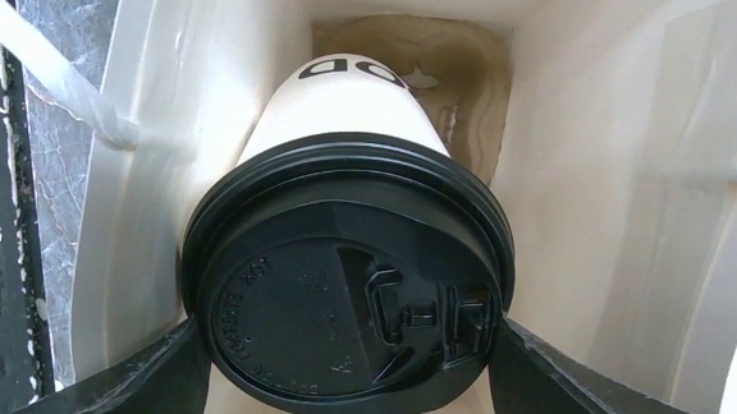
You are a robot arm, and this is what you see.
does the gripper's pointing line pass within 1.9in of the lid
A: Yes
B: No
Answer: A
